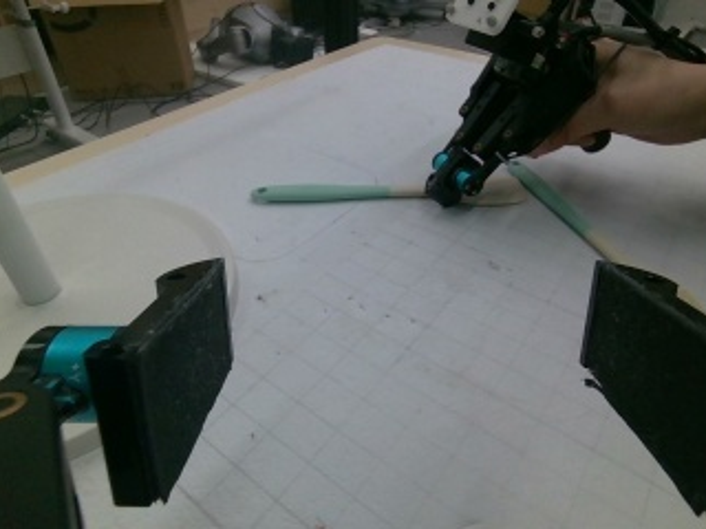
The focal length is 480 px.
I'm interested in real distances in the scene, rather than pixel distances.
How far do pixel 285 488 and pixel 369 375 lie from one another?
2.58 inches

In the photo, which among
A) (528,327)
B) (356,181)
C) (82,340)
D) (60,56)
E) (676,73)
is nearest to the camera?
(82,340)

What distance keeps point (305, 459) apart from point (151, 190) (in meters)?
0.257

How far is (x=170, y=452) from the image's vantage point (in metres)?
0.071

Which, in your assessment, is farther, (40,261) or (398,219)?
(398,219)

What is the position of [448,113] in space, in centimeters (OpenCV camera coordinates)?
(9.9, -15.6, 49.0)

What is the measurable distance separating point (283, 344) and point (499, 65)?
233mm

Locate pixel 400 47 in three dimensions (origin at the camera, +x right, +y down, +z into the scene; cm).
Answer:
(6.9, -31.5, 68.7)

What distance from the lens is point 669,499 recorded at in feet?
0.614

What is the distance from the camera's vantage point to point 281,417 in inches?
8.50

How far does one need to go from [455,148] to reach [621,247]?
13.0 centimetres

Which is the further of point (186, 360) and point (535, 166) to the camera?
point (535, 166)

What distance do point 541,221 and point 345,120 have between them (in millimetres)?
228

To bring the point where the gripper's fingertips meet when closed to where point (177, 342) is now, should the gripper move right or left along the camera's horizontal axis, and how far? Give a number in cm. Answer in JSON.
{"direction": "left", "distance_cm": 3.9}

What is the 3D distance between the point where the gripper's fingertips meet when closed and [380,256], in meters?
0.195

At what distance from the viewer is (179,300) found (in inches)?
3.10

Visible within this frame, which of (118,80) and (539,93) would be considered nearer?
(539,93)

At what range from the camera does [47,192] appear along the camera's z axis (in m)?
0.367

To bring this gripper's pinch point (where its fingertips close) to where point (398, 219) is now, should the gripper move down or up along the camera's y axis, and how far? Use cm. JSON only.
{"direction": "up", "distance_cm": 3.8}

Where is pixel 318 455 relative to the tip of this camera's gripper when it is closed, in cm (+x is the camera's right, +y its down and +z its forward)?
(-2.6, 7.5, 9.0)

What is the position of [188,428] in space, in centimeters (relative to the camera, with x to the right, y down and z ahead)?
(-2.7, 2.7, 7.8)

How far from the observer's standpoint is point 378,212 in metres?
0.346

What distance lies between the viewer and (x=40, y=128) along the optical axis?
75.76 inches

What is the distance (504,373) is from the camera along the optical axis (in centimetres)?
23.5

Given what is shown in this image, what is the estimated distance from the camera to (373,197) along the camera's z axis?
35.9 centimetres

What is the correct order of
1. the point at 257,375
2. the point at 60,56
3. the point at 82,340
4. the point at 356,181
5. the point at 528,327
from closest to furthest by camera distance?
the point at 82,340, the point at 257,375, the point at 528,327, the point at 356,181, the point at 60,56

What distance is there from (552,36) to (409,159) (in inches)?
6.02
